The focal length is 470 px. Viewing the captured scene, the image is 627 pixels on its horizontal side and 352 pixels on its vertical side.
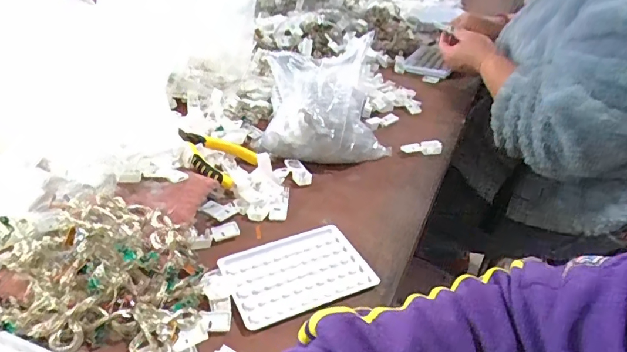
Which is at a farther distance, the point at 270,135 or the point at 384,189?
the point at 270,135

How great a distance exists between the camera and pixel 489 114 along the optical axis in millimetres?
711

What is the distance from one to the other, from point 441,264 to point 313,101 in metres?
0.491

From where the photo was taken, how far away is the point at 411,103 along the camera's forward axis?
2.556 ft

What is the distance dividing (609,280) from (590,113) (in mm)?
418

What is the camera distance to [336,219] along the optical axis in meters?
0.519

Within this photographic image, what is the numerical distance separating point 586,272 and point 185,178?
15.42 inches

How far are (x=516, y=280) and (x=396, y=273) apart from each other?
15.2cm

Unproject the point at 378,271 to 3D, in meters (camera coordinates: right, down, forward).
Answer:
(0.064, 0.093, 0.460)

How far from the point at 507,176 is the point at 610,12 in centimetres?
27.5

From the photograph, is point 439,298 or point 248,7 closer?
point 439,298

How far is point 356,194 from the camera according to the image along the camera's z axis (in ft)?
1.826

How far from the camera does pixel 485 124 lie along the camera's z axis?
71.8 centimetres

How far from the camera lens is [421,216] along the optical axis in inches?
21.68

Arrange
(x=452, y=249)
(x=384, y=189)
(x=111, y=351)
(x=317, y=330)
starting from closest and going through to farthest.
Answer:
(x=317, y=330) < (x=111, y=351) < (x=384, y=189) < (x=452, y=249)

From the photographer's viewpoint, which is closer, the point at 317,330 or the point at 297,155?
the point at 317,330

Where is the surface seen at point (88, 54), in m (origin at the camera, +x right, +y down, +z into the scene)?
(-0.401, -0.217, 0.841)

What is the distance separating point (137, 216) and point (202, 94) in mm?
353

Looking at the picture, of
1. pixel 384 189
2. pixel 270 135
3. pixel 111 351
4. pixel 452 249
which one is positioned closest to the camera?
pixel 111 351

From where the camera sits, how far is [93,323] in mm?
378

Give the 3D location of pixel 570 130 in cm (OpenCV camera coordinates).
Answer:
(33.9, -6.0, 61.8)

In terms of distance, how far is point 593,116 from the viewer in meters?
0.600

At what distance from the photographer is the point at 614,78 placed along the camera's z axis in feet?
1.893
